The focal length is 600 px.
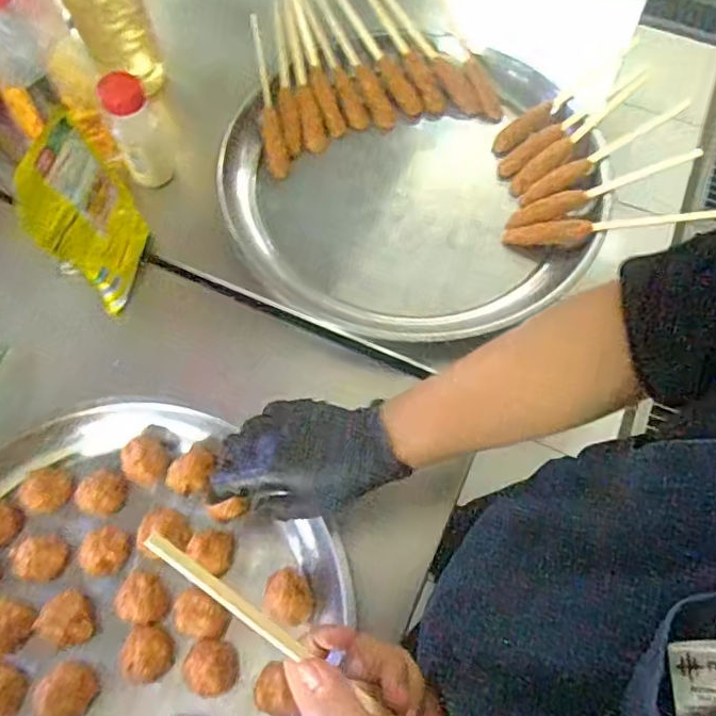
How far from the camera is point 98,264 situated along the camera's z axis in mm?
594

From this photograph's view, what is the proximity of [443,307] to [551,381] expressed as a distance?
0.22m

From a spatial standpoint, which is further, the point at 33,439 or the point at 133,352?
the point at 133,352

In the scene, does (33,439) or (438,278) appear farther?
(438,278)

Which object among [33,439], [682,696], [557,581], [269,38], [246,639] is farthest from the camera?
[269,38]

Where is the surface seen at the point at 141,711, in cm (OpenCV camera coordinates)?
(-17.9, 29.1, 49.7)

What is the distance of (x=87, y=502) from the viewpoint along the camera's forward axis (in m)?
0.53

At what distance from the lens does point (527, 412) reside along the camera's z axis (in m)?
0.44

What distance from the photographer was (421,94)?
0.76 m

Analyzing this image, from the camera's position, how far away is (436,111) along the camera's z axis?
0.76 m

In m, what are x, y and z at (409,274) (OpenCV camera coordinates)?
(0.058, -0.093, 0.664)

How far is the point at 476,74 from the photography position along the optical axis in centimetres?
75.3

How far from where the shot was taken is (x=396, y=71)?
0.76 metres

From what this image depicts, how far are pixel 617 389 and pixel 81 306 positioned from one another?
544mm

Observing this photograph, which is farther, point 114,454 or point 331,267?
point 331,267

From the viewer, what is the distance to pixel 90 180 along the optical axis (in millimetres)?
587

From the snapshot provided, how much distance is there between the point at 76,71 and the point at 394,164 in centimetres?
35.9

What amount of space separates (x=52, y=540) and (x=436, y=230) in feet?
1.64

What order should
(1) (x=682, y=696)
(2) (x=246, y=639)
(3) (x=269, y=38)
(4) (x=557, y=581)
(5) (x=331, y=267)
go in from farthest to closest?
1. (3) (x=269, y=38)
2. (5) (x=331, y=267)
3. (2) (x=246, y=639)
4. (4) (x=557, y=581)
5. (1) (x=682, y=696)

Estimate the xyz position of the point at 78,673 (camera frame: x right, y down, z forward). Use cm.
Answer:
(-22.6, 25.6, 48.8)

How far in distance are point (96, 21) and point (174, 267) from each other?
299 mm

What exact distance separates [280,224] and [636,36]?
1906 mm

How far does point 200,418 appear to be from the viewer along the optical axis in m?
0.56
